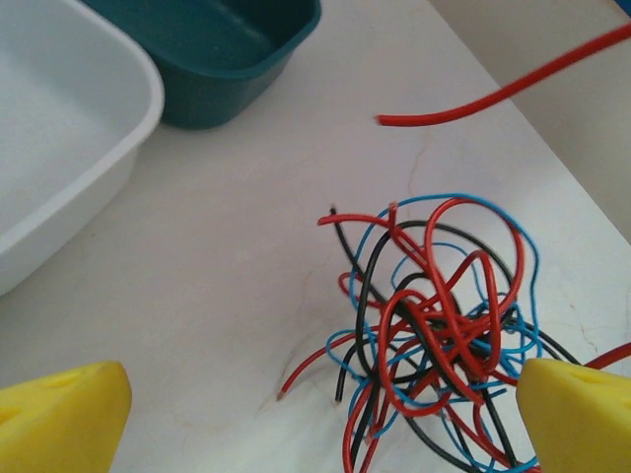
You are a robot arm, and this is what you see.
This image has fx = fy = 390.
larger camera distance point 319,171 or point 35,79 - Point 319,171.
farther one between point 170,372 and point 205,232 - Point 205,232.
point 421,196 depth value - 34.0 centimetres.
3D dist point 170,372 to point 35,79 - 19.0 centimetres.
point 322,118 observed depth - 33.1 centimetres.
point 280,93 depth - 32.3 centimetres.
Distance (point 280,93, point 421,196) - 15.0 centimetres.
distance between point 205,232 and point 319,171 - 10.6 centimetres.
